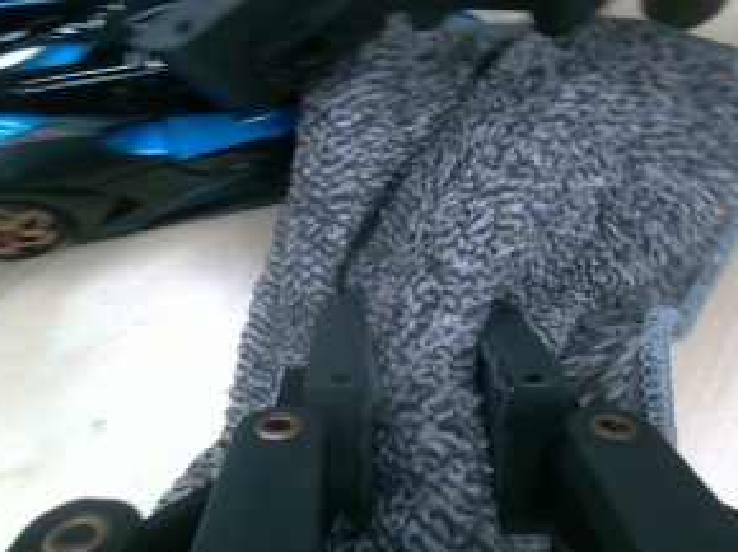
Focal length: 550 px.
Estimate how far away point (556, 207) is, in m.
0.093
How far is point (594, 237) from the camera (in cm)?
9.6
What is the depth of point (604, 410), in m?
0.071
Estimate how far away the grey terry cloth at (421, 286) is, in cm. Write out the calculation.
Real size ≈ 7.4 cm
Endpoints: (275, 233), (667, 377)
Size in the image = √((667 - 275)² + (377 - 233)²) = 418 px
Depth = focal length · real size / size in the image = 550 · 7.4 / 418 = 9.7 cm
